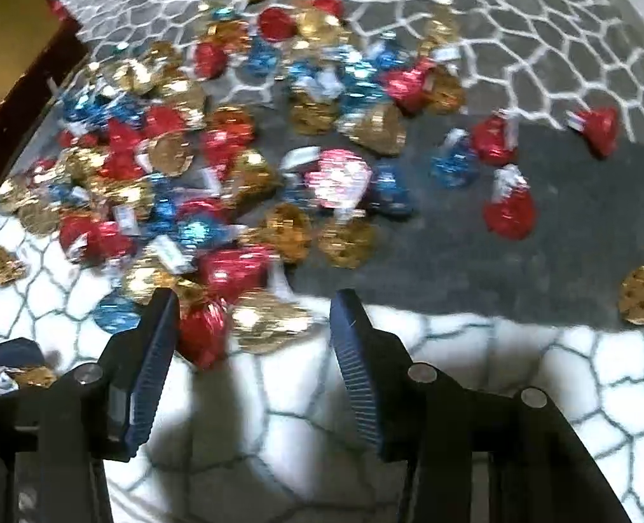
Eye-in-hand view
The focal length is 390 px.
1. Need depth of the gold candy at (x=270, y=322) from the camera.
(a) 7.6 inches (b) 4.9 inches (c) 11.9 inches
b
2. Report the point-to-point distance between the red candy at (x=205, y=328) and point (x=286, y=478).
(a) 10.3 inches (b) 4.9 inches (c) 2.3 inches
c
3. Looking at this photo, what's the depth of point (x=200, y=285)?
(a) 1.3 inches (b) 3.3 inches (c) 2.1 inches (d) 5.2 inches
d
4. What's the distance to point (x=161, y=469) from the camera position?
(a) 4.7 inches (b) 10.1 inches (c) 1.0 inches (d) 2.2 inches
a
5. Figure out whether point (x=410, y=169) or point (x=286, y=478) is nearer the camera.
(a) point (x=286, y=478) (b) point (x=410, y=169)
a
6. Let me know the depth of the red candy at (x=205, y=328).
(a) 2.8 inches (b) 5.1 inches (c) 1.6 inches
b
7. Say the depth of point (x=211, y=323).
(a) 3.0 inches (b) 5.1 inches (c) 8.8 inches
b
